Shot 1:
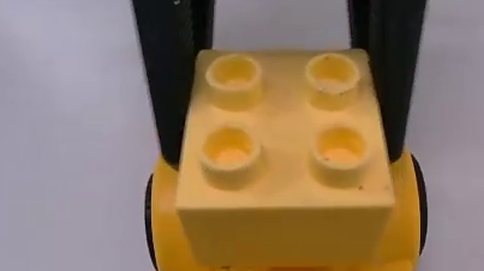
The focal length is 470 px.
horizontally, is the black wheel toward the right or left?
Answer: left
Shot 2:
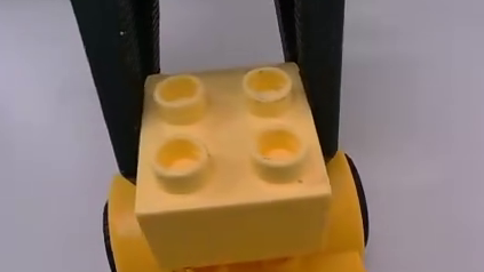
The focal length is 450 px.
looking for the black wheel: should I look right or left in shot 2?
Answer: right
